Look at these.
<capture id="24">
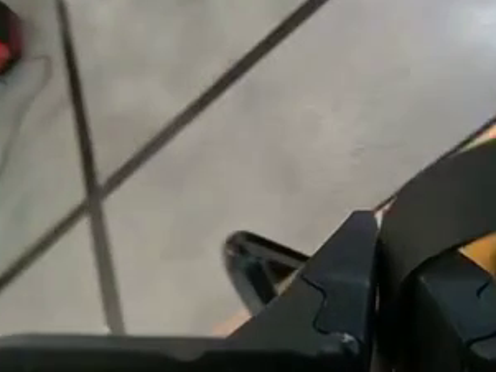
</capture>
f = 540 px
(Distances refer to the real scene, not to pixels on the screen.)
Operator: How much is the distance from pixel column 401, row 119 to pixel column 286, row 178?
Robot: about 0.35 m
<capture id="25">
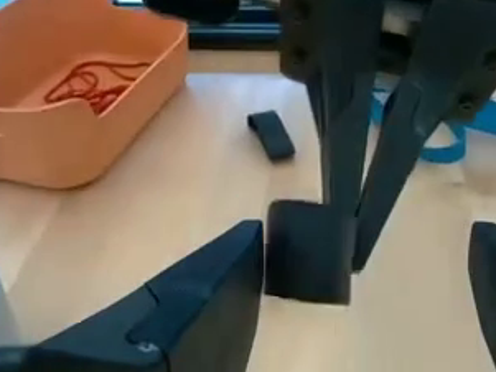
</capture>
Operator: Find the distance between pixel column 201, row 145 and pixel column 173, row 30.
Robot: about 0.13 m
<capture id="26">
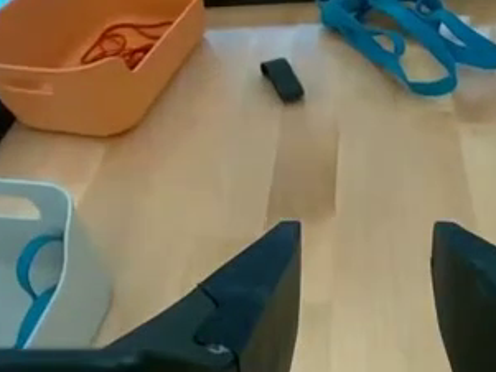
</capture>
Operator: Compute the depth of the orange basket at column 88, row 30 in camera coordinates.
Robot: about 0.56 m
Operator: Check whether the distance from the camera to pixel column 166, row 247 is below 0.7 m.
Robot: yes
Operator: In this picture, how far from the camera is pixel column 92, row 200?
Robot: about 0.41 m
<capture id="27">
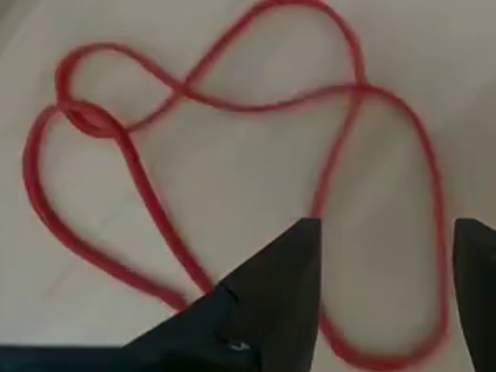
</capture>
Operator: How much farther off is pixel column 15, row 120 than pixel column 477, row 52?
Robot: about 0.03 m
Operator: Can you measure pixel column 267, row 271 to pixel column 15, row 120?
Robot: about 0.08 m
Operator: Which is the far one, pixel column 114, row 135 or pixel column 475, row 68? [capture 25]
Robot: pixel column 114, row 135
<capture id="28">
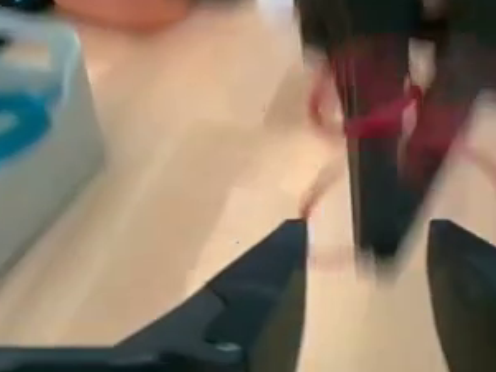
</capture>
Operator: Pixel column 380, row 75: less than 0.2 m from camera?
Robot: yes
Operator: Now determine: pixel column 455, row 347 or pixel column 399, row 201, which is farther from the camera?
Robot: pixel column 399, row 201
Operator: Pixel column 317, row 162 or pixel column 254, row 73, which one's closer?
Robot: pixel column 317, row 162
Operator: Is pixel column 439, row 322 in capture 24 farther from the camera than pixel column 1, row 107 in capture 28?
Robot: no
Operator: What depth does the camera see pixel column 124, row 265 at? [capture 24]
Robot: about 1.73 m
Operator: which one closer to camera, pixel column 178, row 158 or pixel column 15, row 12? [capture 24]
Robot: pixel column 178, row 158
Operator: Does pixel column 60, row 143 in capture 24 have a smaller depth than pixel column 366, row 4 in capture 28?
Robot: no
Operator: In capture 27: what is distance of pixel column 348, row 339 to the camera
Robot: about 0.13 m
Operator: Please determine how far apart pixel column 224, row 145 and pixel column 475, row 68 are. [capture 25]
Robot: about 0.29 m
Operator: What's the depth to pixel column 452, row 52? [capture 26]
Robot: about 0.43 m
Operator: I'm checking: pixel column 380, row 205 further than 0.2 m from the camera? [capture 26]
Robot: yes
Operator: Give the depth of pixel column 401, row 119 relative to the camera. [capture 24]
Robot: about 1.28 m
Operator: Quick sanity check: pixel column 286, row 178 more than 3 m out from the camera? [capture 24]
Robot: no
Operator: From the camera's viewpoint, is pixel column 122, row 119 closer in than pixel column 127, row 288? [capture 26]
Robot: no
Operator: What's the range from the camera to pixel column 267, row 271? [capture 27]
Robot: about 0.09 m
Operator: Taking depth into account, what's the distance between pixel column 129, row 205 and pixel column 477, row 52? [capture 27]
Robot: about 0.09 m
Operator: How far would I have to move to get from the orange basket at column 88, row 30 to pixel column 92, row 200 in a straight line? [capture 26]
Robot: about 0.23 m
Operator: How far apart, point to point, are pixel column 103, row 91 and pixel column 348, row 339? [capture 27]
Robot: about 0.08 m
